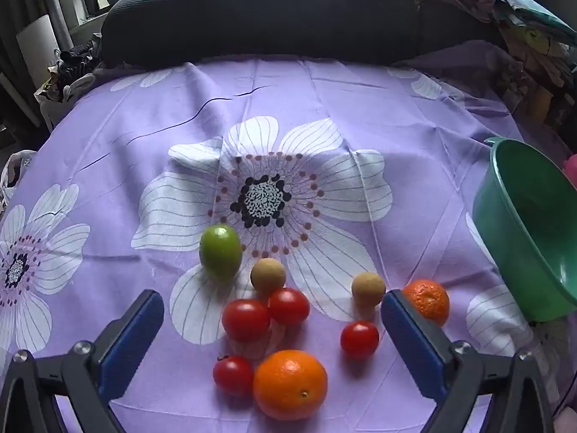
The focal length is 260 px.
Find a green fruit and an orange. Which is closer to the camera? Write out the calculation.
Green fruit: pixel (221, 245), depth: about 18.7 cm
Orange: pixel (289, 382), depth: about 11.7 cm
Comparison: 11.7 < 18.7
Closer: orange
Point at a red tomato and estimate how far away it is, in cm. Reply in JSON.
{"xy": [244, 316], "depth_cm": 15.7}
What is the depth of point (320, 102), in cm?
33.4
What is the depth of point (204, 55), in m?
0.462
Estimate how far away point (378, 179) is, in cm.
22.4
